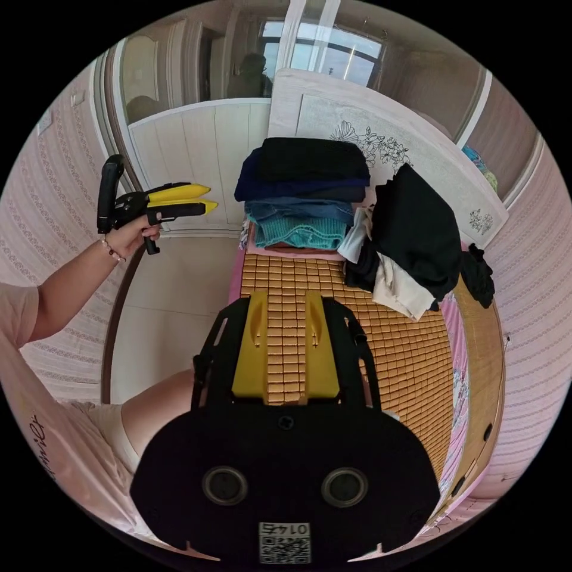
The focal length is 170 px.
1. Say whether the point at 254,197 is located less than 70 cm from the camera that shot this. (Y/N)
Y
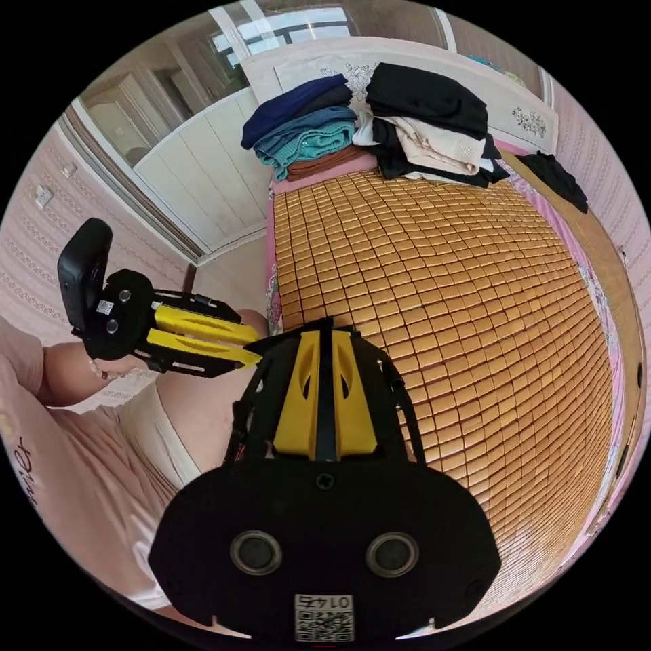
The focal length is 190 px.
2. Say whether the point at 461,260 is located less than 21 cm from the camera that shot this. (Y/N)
N
